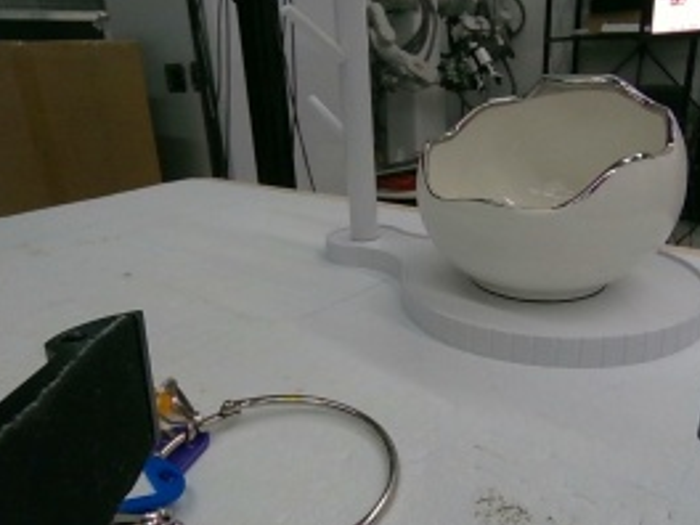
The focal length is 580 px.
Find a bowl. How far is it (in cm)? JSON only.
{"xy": [550, 178], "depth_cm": 34.7}
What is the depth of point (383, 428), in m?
0.22
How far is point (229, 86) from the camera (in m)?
1.53
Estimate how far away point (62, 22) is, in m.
2.02
